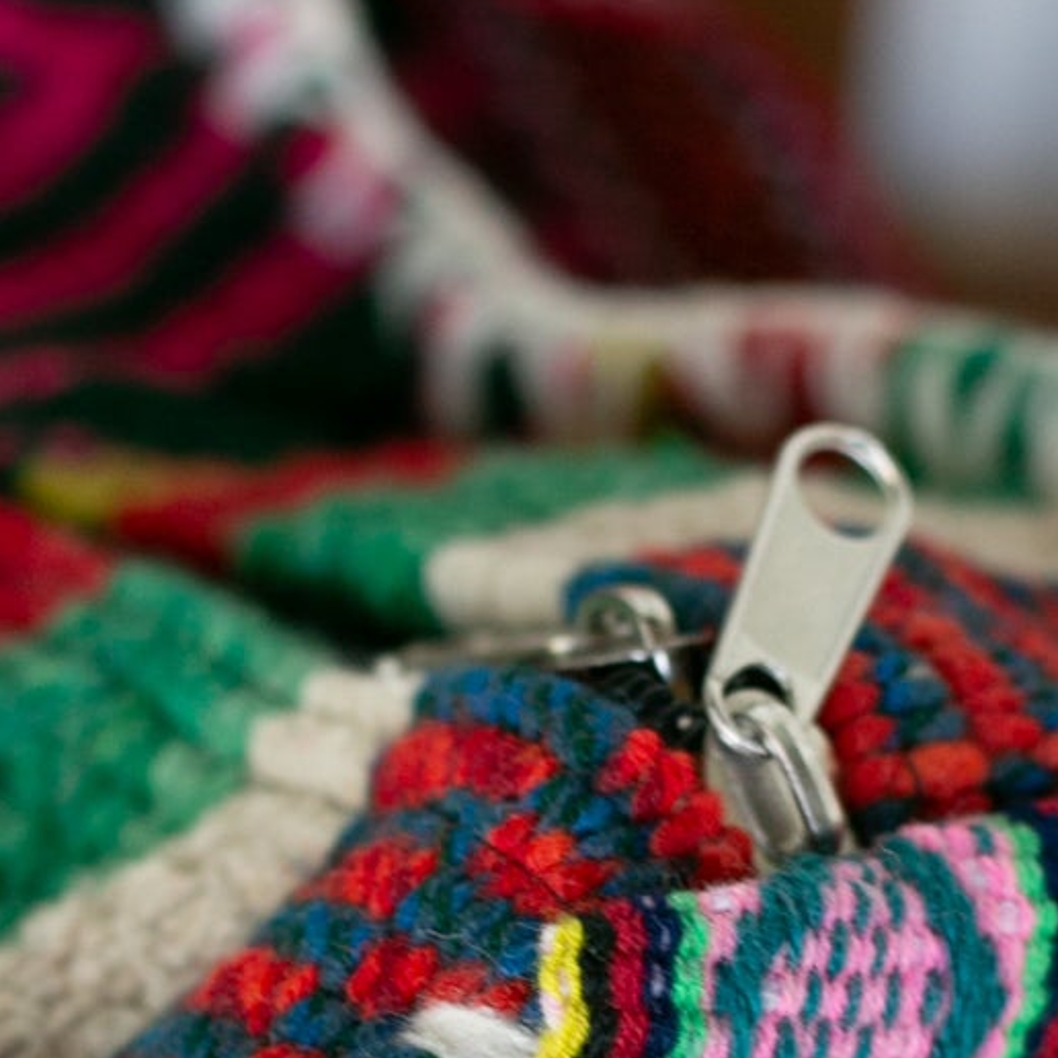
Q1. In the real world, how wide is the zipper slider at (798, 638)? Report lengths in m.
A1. 0.011

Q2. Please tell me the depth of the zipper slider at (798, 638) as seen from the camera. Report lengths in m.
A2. 0.475

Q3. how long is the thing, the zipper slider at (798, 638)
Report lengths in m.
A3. 0.037

